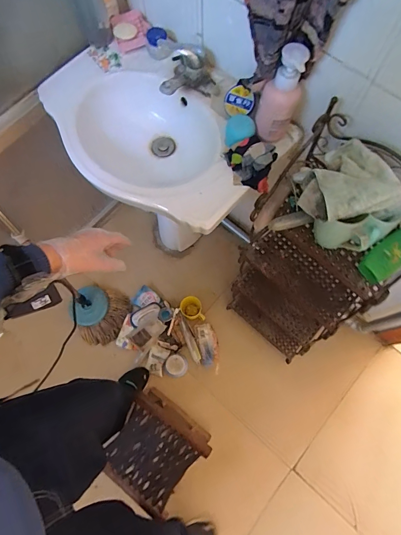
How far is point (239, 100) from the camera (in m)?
0.74
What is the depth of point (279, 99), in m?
0.63
